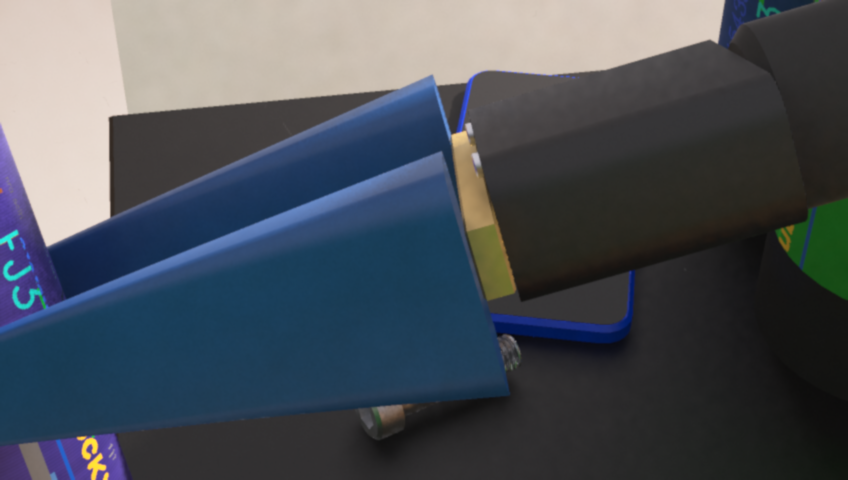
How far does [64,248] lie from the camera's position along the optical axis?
34.1 centimetres

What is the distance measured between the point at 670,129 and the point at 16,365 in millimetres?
127

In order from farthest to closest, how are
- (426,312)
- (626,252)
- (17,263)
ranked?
(17,263)
(626,252)
(426,312)

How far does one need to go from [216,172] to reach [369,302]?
10.9cm

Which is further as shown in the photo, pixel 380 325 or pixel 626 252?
pixel 626 252

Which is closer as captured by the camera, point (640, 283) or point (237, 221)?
point (237, 221)

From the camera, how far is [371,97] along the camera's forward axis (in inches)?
23.42

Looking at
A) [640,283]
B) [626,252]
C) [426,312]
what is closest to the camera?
[426,312]

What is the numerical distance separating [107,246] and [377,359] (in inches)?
4.51

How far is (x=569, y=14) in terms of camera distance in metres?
0.90

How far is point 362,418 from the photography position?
17.87 inches

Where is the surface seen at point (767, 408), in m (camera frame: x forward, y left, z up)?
(0.464, -0.110, -0.054)

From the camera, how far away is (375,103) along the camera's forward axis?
34.6 cm

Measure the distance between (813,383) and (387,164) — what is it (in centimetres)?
20.2

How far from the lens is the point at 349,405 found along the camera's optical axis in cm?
25.5

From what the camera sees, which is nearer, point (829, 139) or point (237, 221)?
point (829, 139)

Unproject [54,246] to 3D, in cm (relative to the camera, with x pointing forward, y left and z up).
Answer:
(34.1, 8.7, -0.2)

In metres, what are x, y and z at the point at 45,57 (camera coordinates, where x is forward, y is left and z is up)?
(2.050, 0.534, 0.257)

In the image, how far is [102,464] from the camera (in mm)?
308

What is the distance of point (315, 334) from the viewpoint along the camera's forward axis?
25.1cm

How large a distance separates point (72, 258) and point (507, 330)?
7.27 inches

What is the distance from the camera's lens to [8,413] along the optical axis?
26.8 centimetres
